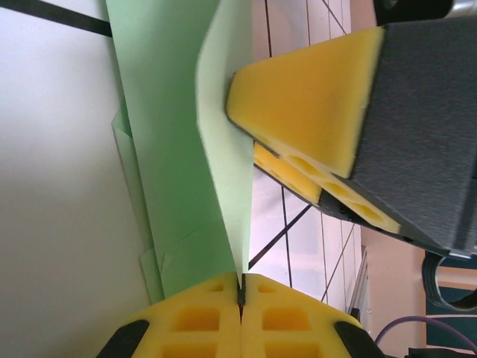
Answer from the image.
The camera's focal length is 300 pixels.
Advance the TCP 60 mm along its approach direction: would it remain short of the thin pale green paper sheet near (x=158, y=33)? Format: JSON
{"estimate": false}

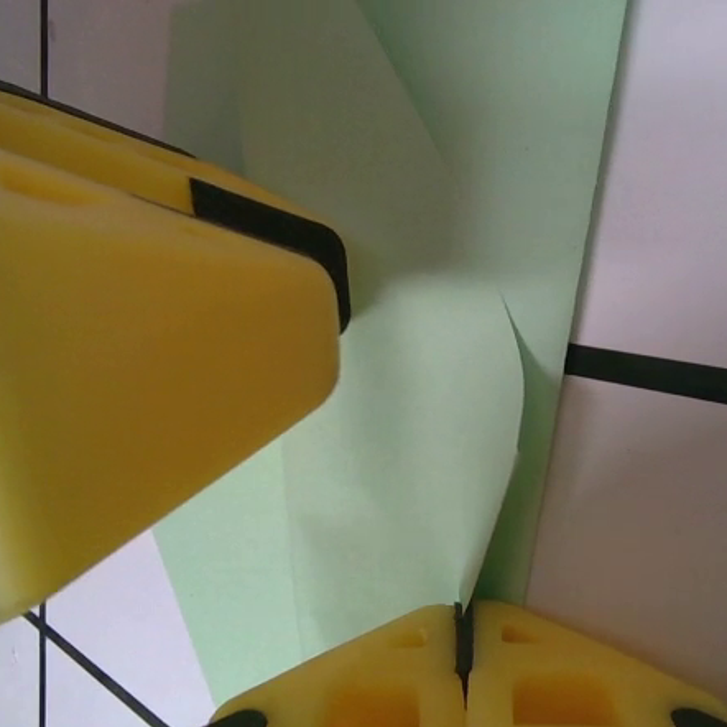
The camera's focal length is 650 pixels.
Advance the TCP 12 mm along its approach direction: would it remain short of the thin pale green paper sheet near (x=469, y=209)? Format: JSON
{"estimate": true}

